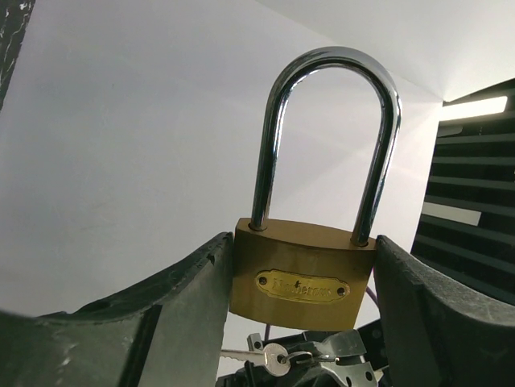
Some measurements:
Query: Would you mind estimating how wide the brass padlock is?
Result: ~1.9 inches
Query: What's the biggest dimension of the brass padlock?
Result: ~4.2 inches
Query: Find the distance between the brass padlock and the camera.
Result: ~5.1 inches
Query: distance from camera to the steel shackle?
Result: ~4.5 inches
